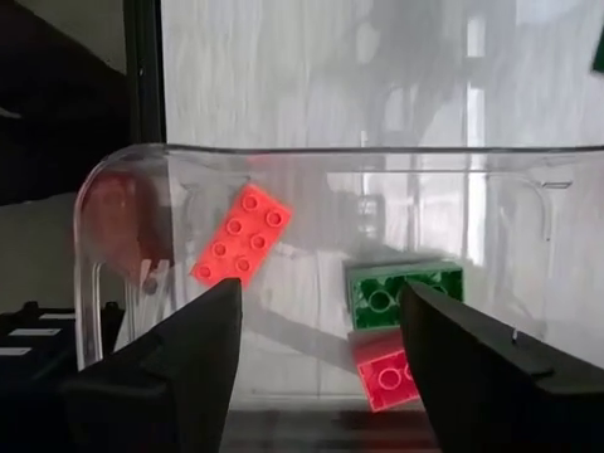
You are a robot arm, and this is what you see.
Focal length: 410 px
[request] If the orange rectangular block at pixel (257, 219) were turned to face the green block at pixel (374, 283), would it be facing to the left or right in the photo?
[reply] right
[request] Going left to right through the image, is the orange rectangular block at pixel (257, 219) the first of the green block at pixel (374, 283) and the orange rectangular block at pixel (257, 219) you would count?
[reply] yes
